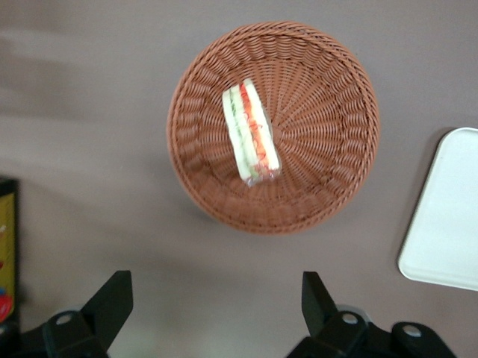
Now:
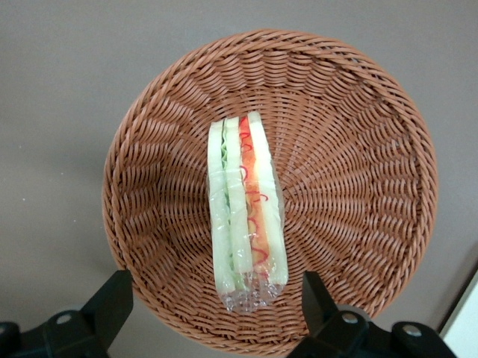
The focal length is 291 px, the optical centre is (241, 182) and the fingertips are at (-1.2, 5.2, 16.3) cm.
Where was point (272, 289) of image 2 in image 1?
[272, 173]
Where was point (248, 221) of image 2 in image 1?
[252, 140]
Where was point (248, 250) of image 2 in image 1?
[255, 154]
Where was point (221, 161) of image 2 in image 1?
[232, 112]
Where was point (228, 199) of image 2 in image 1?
[239, 132]
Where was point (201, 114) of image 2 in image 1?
[215, 88]
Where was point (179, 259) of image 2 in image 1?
[222, 185]
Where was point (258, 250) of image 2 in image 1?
[260, 154]
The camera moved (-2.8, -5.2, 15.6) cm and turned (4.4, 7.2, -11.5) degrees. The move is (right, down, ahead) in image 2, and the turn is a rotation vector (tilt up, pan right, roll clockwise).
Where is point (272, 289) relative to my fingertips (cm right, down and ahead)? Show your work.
In image 1: (272, 173)
Lens distortion: small
Without the rotation = (272, 173) rotated by (-4.4, -7.2, 11.5) degrees = (234, 198)
Parallax in y = 198 - 289 = -91 px
Pixels from centre = 198 - 182 = 16 px
Depth = (focal length * move down - pixels from centre * move ahead) / parallax = (291 * (-5.2) - 16 * 15.6) / (-91) = (-1513.2 - 249.6) / (-91) = -1762.8 / (-91) = 19.4 cm
Right of the camera = (x - centre x) * depth / focal length = (272 - 241) * 19.4 / 291 = 2.1 cm
Down from the camera = (y - centre y) * depth / focal length = (289 - 182) * 19.4 / 291 = 7.1 cm
From the fingertips = (right, down, depth) - fingertips = (2.1, 7.1, 19.4) - (-1.2, 5.2, 16.3) = (3.3, 1.9, 3.1) cm
Between the fingers? no
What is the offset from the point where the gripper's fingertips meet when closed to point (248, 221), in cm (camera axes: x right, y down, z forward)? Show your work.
In image 1: (252, 140)
Lens distortion: small
Without the rotation = (252, 140) rotated by (-4.4, -7.2, 11.5) degrees = (222, 162)
Parallax in y = 162 - 221 = -59 px
Pixels from centre = 162 - 182 = -20 px
Depth = (focal length * move down - pixels from centre * move ahead) / parallax = (291 * (-5.2) - (-20) * 15.6) / (-59) = (-1513.2 - (-312)) / (-59) = -1201.2 / (-59) = 20.4 cm
Right of the camera = (x - centre x) * depth / focal length = (248 - 241) * 20.4 / 291 = 0.5 cm
Down from the camera = (y - centre y) * depth / focal length = (221 - 182) * 20.4 / 291 = 2.7 cm
From the fingertips = (right, down, depth) - fingertips = (0.5, 2.7, 20.4) - (-1.2, 5.2, 16.3) = (1.7, -2.5, 4.1) cm
Between the fingers? no
